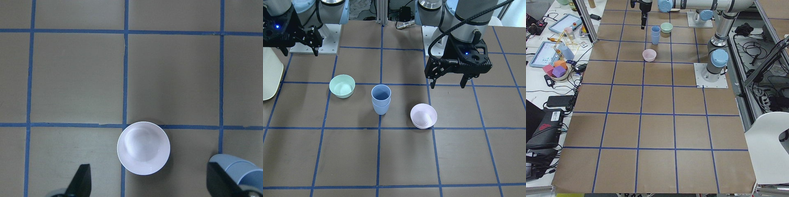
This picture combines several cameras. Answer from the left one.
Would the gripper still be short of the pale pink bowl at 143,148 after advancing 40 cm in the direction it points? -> no
